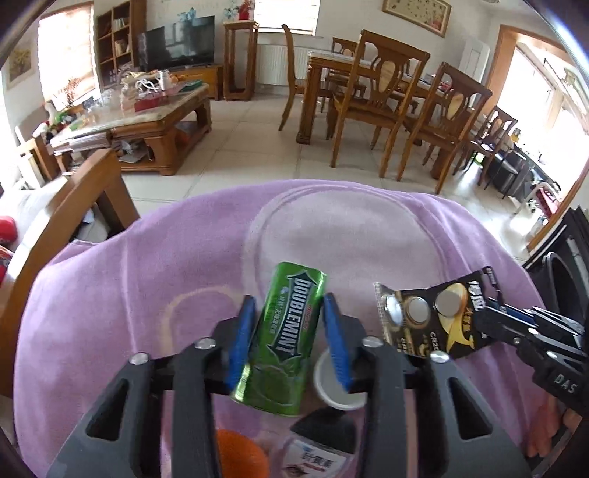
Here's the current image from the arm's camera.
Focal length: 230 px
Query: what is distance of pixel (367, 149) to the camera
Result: 184.2 cm
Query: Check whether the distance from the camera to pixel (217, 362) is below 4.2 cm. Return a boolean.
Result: false
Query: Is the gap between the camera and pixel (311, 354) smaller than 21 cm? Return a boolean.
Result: true
